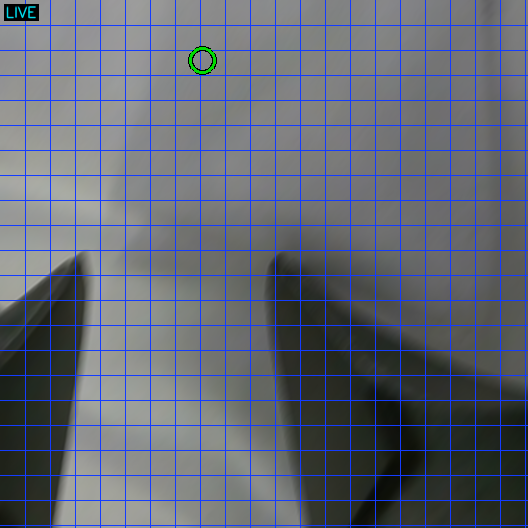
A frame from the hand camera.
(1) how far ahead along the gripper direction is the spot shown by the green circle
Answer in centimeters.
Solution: 5.0cm
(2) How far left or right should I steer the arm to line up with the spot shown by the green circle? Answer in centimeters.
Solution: right by 0.7cm
